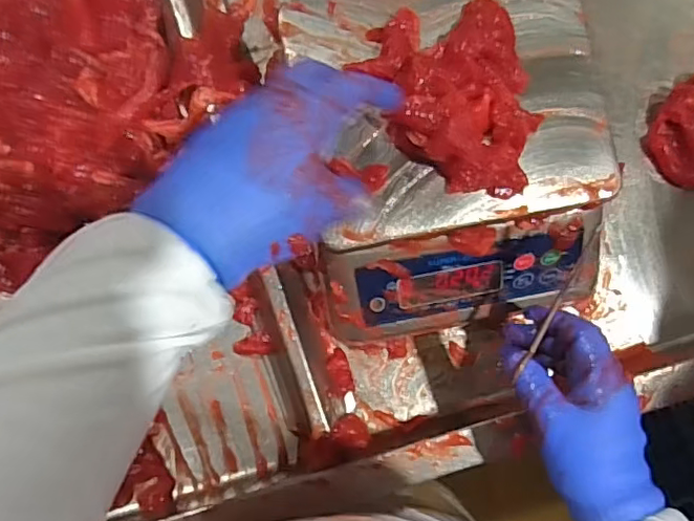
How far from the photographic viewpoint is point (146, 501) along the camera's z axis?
0.514 m

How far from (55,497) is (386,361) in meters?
0.324

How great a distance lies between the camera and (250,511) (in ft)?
1.540

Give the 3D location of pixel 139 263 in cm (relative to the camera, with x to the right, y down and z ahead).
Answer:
(-9.2, 0.2, 27.0)

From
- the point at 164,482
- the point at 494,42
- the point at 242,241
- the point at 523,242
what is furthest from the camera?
the point at 164,482

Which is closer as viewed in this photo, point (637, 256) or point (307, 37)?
point (307, 37)

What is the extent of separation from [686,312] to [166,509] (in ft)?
1.657

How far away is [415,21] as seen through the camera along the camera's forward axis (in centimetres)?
43.5

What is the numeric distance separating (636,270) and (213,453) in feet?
1.386

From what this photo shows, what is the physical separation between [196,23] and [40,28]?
0.431ft

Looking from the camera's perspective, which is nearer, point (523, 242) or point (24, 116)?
point (523, 242)

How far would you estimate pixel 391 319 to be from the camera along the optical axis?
493 mm

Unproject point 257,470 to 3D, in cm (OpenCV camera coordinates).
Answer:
(-7.8, 18.5, 51.8)

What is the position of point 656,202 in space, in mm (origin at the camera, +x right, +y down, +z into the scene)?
(295, -54, 550)

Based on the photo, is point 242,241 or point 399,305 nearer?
point 242,241

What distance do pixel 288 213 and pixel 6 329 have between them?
134mm

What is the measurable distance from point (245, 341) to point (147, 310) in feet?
0.868

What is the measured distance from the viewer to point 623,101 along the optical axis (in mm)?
555

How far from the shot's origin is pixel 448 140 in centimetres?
39.4

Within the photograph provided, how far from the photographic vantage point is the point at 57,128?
1.718ft

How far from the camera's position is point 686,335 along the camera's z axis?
0.539 metres

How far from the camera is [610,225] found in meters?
0.545

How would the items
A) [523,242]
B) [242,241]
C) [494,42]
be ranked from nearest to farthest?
[242,241], [494,42], [523,242]
